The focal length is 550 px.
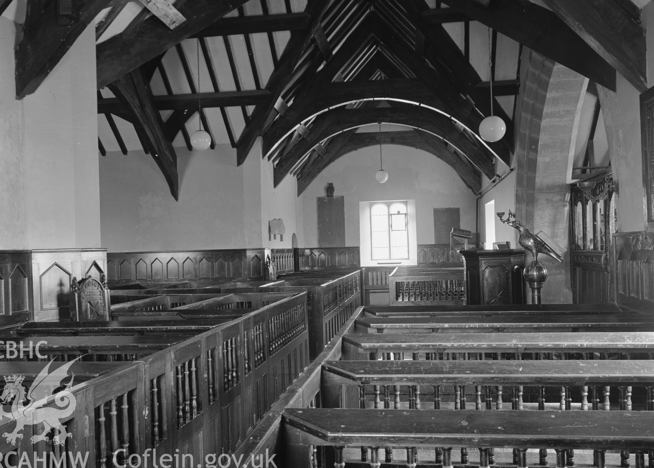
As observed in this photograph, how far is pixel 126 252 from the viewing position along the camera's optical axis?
11.2 metres

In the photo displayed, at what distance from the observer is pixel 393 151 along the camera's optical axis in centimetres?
1540

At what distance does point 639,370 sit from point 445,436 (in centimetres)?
105

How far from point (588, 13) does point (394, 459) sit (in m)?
3.47

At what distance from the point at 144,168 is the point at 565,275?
8066 millimetres

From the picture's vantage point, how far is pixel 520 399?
7.68 ft

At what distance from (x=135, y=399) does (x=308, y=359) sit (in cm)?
404

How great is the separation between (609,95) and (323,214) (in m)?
11.3

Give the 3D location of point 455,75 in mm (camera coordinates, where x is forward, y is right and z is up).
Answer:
(8639, 2032, 2501)

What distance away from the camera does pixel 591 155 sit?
889 cm

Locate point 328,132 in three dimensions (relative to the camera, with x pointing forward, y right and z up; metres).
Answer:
(12.61, 0.04, 2.34)

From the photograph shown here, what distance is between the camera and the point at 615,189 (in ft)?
15.3

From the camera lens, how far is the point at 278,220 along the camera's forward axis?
39.6 ft

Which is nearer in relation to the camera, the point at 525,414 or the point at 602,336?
the point at 525,414

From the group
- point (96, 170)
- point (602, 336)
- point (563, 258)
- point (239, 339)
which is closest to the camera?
point (602, 336)

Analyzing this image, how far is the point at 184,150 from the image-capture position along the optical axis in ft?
36.0

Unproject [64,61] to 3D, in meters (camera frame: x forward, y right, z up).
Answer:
(5.09, -2.45, 1.61)

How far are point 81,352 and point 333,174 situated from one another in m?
12.9

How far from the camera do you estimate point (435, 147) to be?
14.6m

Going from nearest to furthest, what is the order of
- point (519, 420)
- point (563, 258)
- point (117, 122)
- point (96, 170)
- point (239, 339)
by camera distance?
1. point (519, 420)
2. point (239, 339)
3. point (96, 170)
4. point (563, 258)
5. point (117, 122)

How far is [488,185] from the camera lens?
39.4ft

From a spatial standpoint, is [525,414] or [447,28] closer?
[525,414]
